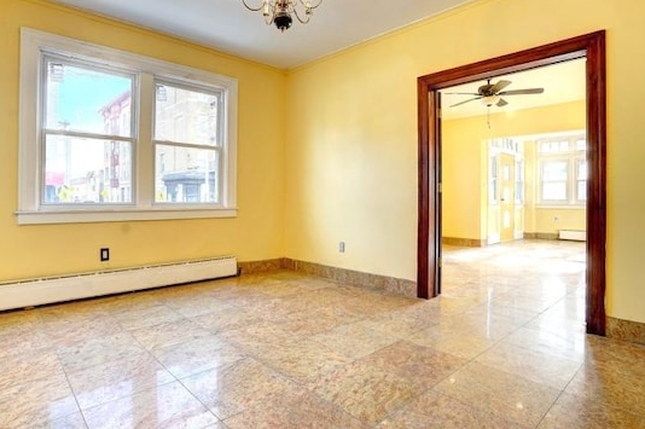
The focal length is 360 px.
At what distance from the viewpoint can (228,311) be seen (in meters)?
3.17

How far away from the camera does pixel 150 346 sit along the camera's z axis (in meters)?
2.37

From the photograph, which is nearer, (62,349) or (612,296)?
(62,349)

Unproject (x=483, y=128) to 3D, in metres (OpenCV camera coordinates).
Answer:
(3.27, -1.76, 7.66)

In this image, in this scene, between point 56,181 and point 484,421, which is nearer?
point 484,421

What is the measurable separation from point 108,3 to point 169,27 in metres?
0.62

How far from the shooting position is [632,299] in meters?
2.69

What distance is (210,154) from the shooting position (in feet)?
14.5

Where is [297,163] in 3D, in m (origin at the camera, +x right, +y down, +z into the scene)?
(-0.35, -0.70, 4.99)

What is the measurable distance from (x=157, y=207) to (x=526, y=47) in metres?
3.79

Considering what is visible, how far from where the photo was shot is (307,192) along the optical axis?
487 centimetres

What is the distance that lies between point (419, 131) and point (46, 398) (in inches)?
138

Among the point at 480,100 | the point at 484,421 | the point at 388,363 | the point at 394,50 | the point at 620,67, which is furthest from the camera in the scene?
the point at 480,100

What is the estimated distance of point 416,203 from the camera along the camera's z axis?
3.76 m

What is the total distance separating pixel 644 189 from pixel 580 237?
7.17 m

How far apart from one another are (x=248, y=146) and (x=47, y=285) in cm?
266

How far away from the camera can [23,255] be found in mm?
3051

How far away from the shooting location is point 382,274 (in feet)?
13.3

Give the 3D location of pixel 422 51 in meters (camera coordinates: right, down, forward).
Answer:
(0.99, -1.64, 3.69)

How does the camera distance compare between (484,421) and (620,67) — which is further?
(620,67)

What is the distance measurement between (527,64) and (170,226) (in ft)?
12.3

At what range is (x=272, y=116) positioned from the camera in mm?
4975

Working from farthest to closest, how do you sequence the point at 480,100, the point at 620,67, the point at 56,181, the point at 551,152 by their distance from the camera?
the point at 551,152 > the point at 480,100 > the point at 56,181 > the point at 620,67
